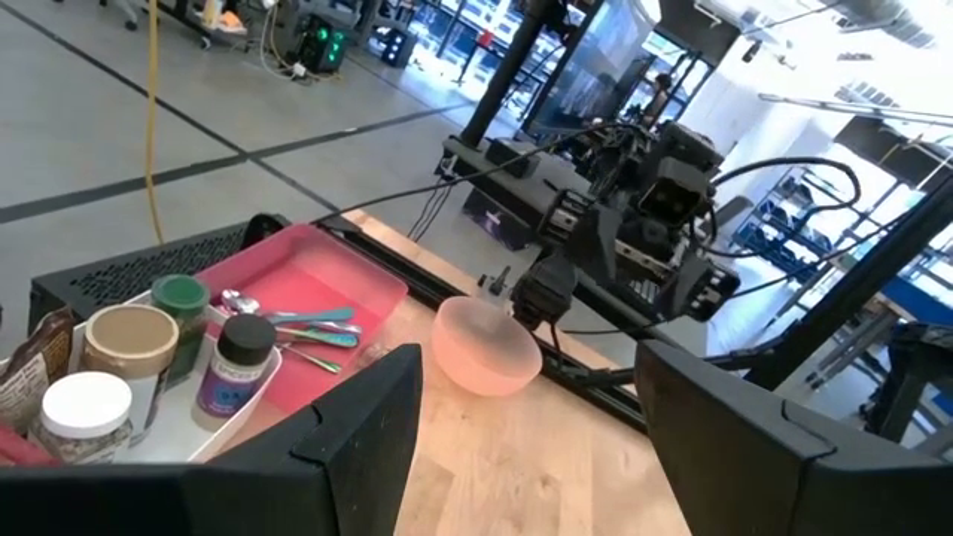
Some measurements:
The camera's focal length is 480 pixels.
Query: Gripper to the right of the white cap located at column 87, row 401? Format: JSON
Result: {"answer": true}
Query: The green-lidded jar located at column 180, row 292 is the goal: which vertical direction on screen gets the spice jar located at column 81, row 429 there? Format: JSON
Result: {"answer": "up"}
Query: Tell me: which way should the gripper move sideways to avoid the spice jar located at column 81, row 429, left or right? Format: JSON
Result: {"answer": "right"}
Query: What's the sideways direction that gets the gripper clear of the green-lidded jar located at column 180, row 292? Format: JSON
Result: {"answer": "right"}
